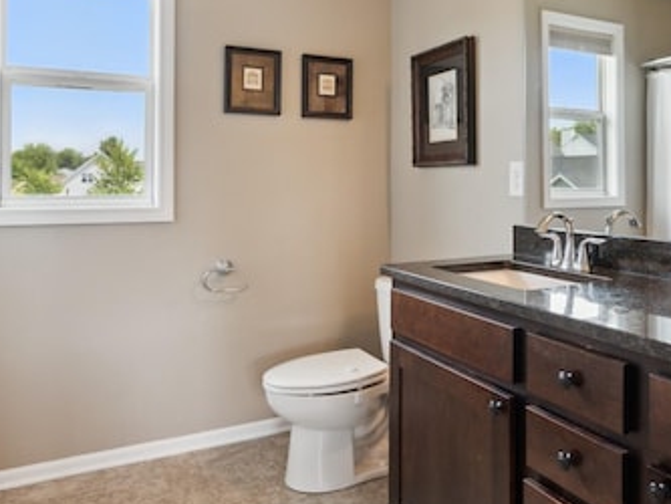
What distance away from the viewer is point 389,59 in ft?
9.52

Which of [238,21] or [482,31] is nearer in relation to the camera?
[482,31]

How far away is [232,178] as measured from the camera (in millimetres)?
2684

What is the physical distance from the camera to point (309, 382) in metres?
2.26

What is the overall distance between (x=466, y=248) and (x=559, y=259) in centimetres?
56

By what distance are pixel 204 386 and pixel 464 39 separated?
1.87 metres

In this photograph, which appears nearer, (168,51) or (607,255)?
(607,255)

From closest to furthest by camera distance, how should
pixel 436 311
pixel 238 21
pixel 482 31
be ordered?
pixel 436 311 → pixel 482 31 → pixel 238 21

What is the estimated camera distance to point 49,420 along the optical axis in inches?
99.6

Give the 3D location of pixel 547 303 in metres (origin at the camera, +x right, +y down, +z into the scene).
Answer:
(0.47, 0.11, 1.30)

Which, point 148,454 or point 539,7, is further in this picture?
point 148,454

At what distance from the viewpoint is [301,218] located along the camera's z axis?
283 cm

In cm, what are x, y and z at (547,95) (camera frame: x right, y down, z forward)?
(74, -55, 195)

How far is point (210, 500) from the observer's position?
234 centimetres

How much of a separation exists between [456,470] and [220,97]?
1.82 meters

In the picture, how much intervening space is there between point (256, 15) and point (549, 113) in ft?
4.68

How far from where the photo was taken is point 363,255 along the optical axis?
117 inches

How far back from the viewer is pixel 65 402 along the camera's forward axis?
254 cm

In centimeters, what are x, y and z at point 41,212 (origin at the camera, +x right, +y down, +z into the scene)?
(-114, -17, 242)

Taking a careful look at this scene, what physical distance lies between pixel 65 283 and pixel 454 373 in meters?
1.67

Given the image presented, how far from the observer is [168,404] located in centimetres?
270

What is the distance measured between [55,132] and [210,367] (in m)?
1.19

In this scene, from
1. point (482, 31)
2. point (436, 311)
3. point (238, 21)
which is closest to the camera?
point (436, 311)
